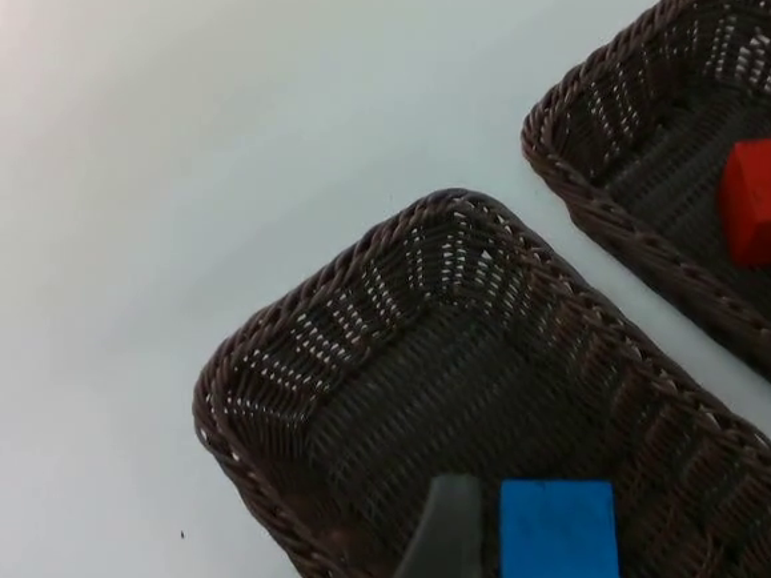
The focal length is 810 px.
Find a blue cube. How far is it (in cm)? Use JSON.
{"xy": [557, 524], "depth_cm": 35.5}
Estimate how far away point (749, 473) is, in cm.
36.8
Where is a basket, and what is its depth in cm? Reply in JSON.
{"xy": [448, 348], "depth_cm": 44.7}
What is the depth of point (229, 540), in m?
0.419
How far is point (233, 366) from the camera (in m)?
0.394
